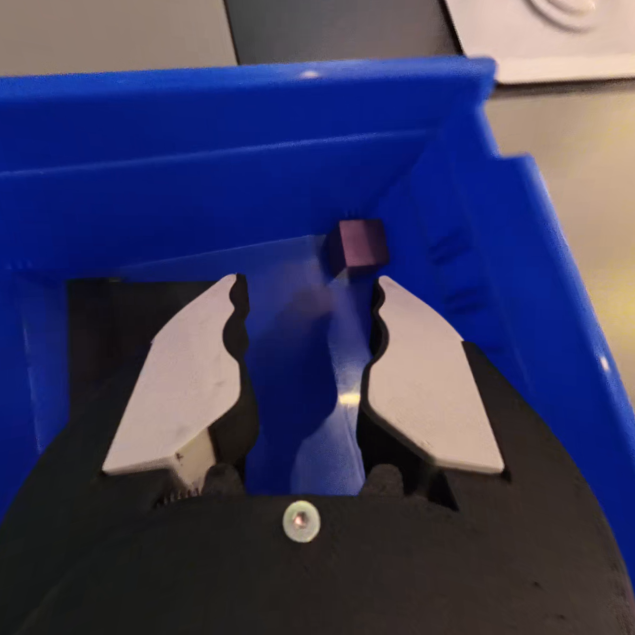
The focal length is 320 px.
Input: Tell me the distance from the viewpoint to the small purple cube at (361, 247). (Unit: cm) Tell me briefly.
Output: 16.5 centimetres from the camera.
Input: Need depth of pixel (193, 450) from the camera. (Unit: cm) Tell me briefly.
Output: Roughly 6.5 centimetres from the viewpoint.
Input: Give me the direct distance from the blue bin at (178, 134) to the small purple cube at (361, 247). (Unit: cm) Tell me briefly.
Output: Somewhere around 10.0 centimetres.
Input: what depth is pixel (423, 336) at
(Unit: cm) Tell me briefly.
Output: Approximately 9.5 centimetres.
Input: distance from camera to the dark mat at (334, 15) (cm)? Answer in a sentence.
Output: The depth is 21.2 centimetres.
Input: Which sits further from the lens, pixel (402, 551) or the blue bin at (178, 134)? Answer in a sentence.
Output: That would be the blue bin at (178, 134).
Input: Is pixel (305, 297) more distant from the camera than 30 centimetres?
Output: No.
